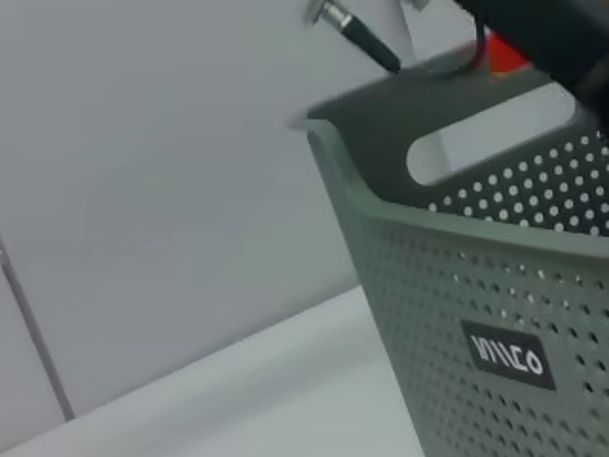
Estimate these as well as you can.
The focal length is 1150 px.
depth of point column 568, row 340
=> ~15.6in
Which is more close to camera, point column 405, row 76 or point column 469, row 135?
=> point column 405, row 76
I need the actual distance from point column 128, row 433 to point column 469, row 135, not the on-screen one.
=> ~14.4in
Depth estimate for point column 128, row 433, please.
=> ~31.3in
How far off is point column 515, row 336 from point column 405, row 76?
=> ~8.3in
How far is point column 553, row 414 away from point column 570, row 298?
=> ~2.6in
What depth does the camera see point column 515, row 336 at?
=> ~16.9in
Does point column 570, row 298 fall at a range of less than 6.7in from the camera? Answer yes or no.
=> no
